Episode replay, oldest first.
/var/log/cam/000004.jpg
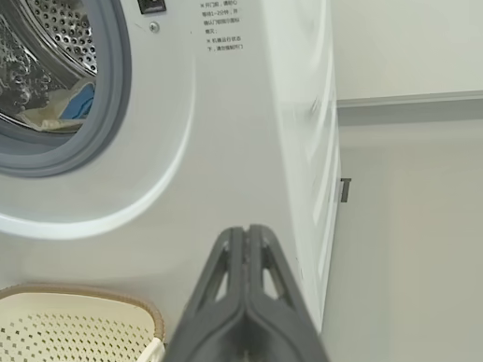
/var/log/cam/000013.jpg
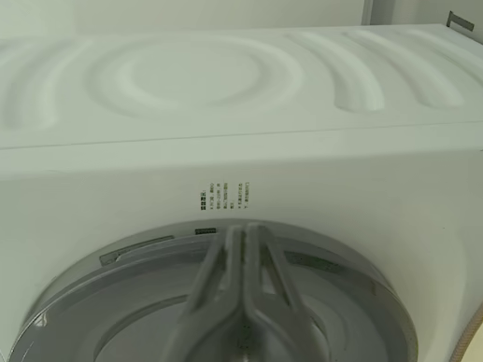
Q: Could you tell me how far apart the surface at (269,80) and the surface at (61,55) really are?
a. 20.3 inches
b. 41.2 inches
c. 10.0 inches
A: c.
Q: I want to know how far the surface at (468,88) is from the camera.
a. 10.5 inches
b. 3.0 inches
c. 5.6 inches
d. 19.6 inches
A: d.
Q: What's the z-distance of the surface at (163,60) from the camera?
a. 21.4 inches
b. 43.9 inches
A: a.
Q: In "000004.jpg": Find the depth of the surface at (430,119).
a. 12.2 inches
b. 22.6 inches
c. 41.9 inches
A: c.
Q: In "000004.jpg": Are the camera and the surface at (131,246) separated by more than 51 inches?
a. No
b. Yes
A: a.
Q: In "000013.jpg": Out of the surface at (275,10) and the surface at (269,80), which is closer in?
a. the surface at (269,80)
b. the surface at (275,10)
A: a.
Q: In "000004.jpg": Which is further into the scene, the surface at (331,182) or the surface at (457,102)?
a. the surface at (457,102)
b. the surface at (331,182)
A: a.
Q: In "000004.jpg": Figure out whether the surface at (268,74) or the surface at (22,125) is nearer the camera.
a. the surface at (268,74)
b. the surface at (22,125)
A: a.
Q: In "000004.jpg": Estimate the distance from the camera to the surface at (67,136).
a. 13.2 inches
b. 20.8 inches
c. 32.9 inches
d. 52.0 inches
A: b.
